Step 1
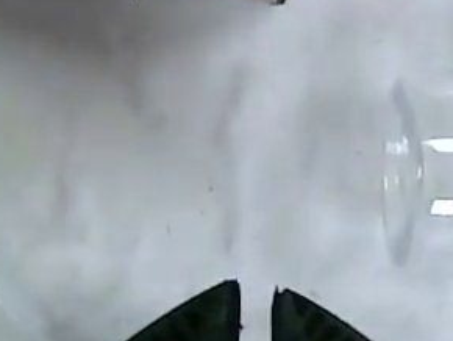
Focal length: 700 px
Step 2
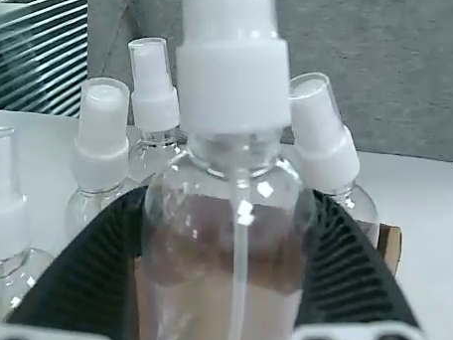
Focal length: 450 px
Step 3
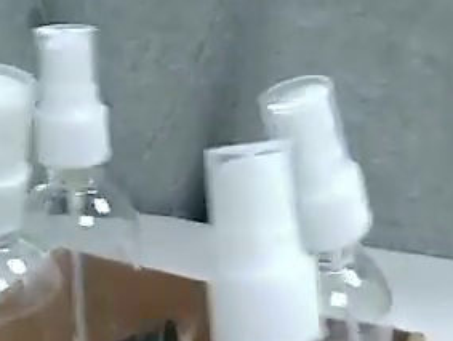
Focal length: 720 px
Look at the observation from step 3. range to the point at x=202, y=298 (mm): 274
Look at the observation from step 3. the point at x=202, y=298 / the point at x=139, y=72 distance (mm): 186
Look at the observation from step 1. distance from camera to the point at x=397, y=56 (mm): 167
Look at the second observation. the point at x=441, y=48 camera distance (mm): 312
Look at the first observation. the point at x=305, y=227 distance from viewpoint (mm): 170
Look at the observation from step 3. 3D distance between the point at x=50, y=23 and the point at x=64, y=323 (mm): 226
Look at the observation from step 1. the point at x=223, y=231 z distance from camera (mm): 172
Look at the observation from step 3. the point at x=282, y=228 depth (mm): 145
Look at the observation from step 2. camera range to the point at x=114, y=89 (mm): 171
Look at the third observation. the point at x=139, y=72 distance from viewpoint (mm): 423
